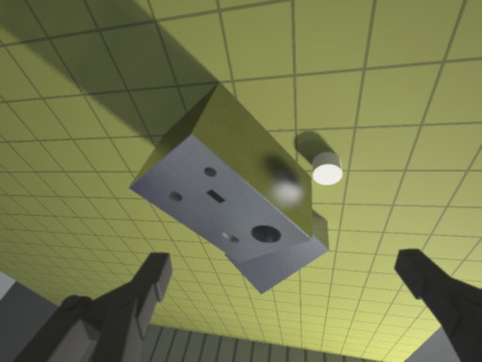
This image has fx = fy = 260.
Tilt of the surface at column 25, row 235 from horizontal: 0 deg
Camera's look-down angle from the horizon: 44 deg
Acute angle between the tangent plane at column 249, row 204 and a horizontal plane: 0 deg
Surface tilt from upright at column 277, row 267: 61 deg
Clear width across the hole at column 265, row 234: 2.5 cm
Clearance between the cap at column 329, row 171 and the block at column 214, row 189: 0.9 cm
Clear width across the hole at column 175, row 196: 1.1 cm
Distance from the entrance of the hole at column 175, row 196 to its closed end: 0.4 cm
